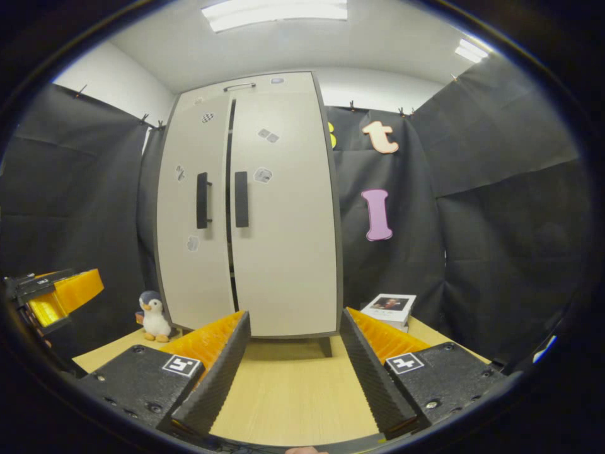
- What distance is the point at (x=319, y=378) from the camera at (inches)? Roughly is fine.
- Roughly 14 in.
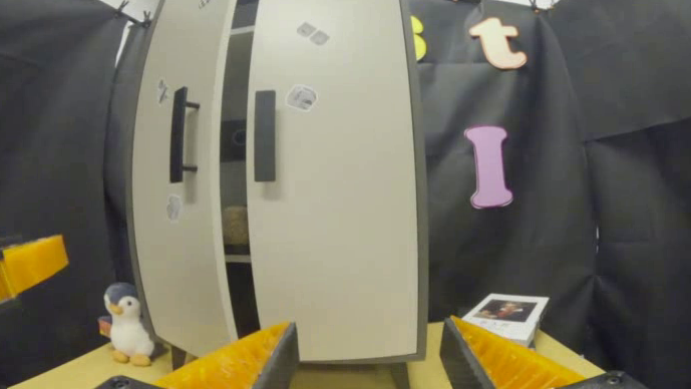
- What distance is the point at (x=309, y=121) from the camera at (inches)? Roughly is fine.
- Roughly 18 in.
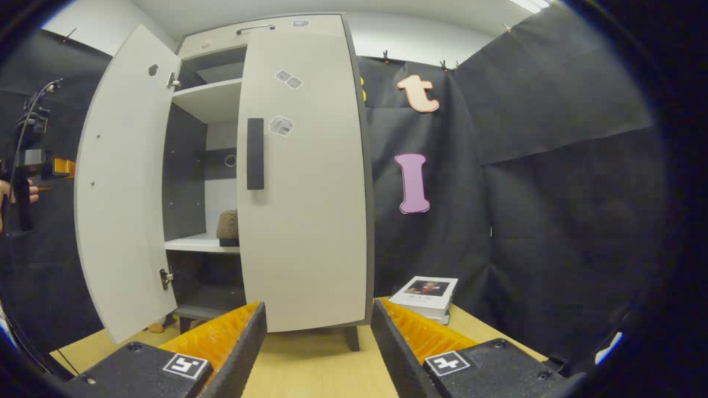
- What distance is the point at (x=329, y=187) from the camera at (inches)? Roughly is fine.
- Roughly 18 in.
